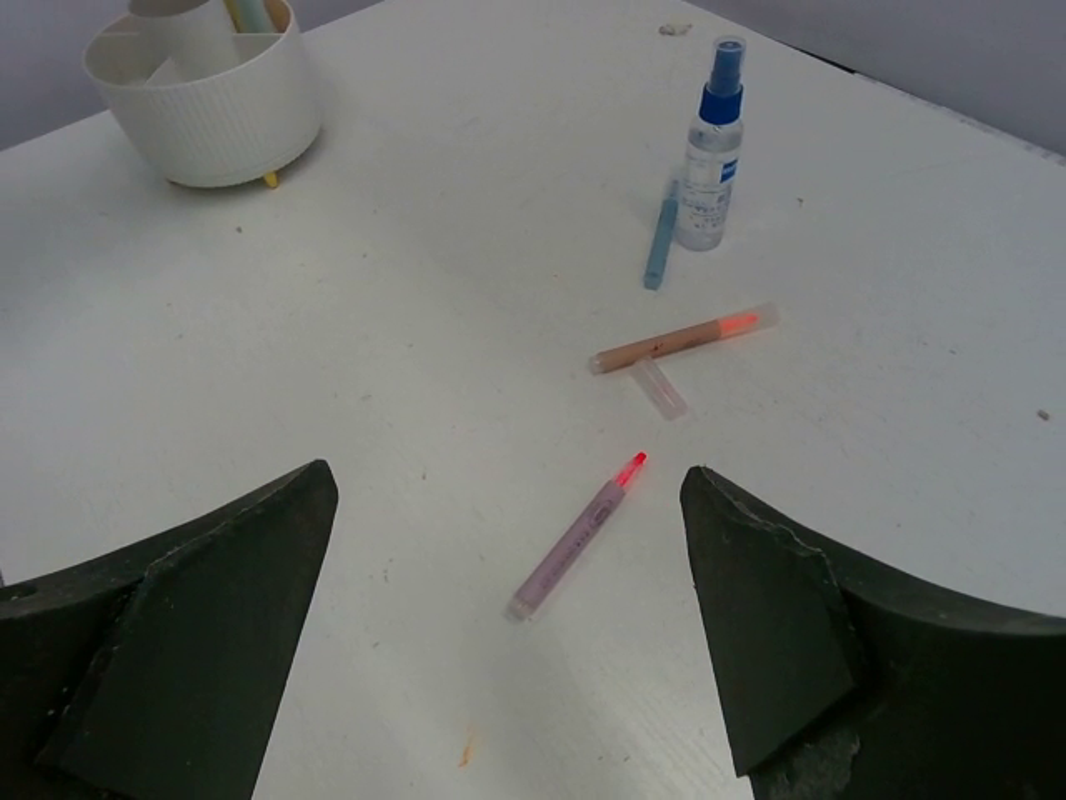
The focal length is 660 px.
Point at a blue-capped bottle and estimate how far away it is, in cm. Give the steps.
Location: (717, 132)
Edges: (694, 248), (733, 37)
Size in the image = √((733 - 694)² + (248 - 37)²) = 215 px
Real size ≈ 12.7 cm
Depth = focal length · real size / size in the image = 660 · 12.7 / 215 = 39.0 cm
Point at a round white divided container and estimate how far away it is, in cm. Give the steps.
Location: (224, 129)
Edges: (110, 108), (314, 86)
Size in the image = √((314 - 110)² + (108 - 86)²) = 205 px
Real size ≈ 13.9 cm
Depth = focal length · real size / size in the image = 660 · 13.9 / 205 = 44.8 cm
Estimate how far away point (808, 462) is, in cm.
34.2
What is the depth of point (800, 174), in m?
0.48
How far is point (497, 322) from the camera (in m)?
0.41
